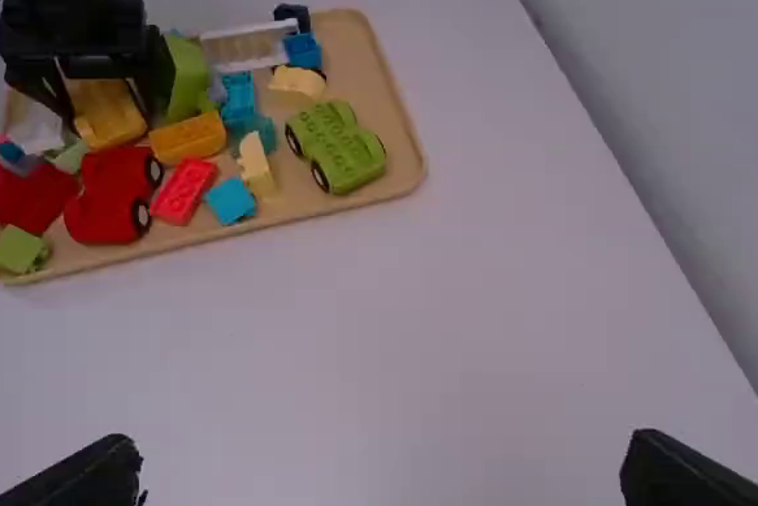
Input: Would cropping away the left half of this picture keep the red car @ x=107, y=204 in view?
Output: no
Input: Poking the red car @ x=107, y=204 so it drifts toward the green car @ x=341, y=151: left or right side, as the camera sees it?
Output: left
